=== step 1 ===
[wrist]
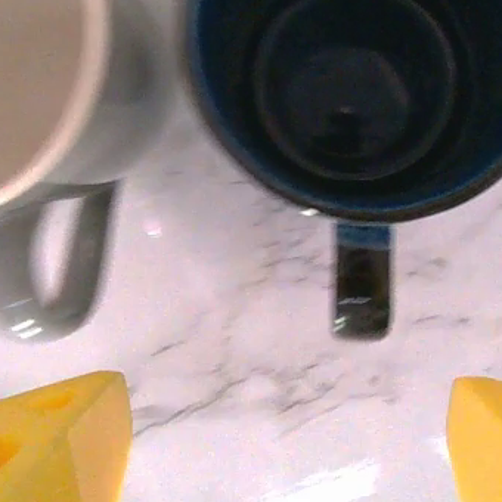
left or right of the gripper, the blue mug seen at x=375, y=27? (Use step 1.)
Right.
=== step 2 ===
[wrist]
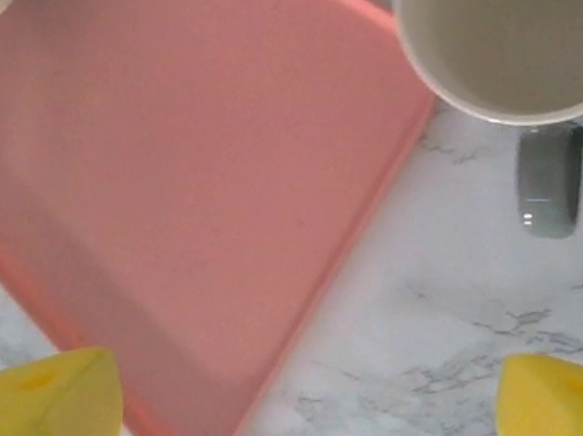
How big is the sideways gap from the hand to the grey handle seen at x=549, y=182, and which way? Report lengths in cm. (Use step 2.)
7.1 cm to the right.
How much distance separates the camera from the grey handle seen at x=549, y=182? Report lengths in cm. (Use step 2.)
19.1 cm.
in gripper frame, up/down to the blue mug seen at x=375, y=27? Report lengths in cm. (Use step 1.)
3.4 cm up.
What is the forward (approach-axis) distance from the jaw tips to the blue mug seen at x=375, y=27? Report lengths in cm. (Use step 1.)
14.5 cm.
